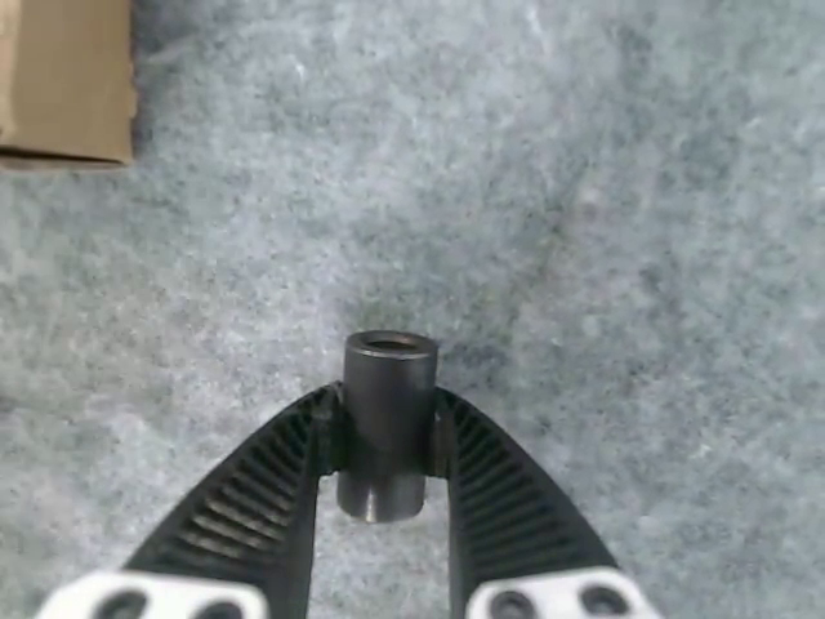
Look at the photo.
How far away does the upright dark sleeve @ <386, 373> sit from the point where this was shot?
11.1 cm.
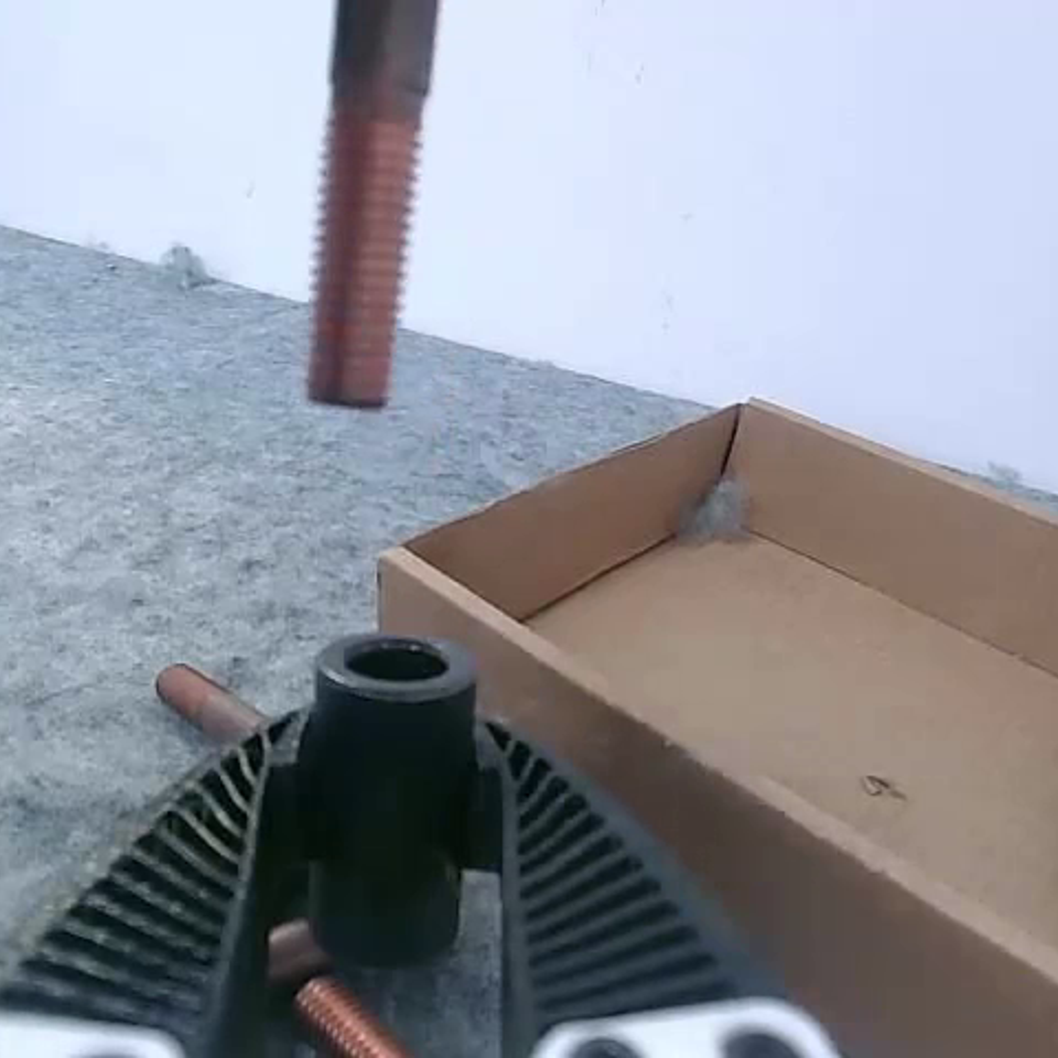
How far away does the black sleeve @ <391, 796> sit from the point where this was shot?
11.8 cm.
